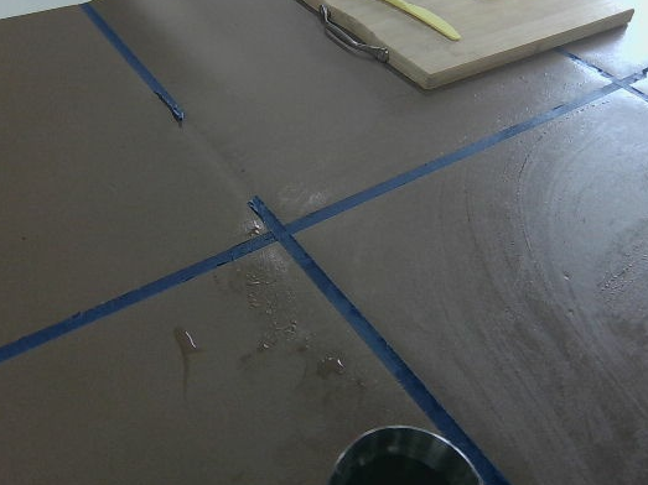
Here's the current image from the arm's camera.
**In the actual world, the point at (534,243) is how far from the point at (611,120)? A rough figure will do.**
197 millimeters

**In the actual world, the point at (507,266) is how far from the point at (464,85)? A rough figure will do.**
228 millimeters

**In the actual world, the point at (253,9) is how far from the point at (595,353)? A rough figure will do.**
491 millimeters

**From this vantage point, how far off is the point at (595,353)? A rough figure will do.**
340 millimeters

